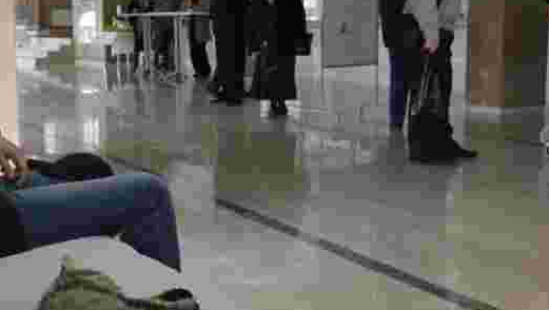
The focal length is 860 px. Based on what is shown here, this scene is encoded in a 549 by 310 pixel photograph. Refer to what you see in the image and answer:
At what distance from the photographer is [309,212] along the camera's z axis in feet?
11.8

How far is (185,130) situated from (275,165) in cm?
172

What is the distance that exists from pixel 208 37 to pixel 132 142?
6.84m

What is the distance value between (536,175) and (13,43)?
269 centimetres

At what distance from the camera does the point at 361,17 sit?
23.7ft

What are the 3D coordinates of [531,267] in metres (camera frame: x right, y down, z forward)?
(0.83, 0.36, 2.81)

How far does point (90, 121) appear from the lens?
7.00 metres

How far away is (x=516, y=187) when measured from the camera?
4.16 metres

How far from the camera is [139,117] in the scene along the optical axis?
728 centimetres

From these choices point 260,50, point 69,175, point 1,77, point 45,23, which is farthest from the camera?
point 45,23

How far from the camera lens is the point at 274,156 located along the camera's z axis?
16.9ft

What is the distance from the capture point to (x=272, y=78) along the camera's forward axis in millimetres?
7466

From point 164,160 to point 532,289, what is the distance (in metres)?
2.82

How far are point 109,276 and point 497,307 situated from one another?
1379 mm

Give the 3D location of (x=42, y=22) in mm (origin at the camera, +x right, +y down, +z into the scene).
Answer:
(-6836, -3900, 25035)

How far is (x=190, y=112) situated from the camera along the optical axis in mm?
7720

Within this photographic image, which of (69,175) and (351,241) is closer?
(69,175)

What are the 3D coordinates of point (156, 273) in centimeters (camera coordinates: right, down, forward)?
(-20, 21, 148)

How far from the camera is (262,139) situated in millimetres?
5874

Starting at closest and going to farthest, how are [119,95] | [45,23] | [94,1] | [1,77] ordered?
[1,77] < [119,95] < [94,1] < [45,23]

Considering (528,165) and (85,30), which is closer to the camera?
(528,165)

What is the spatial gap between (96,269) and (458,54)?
903 cm

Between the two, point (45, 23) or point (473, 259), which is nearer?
point (473, 259)
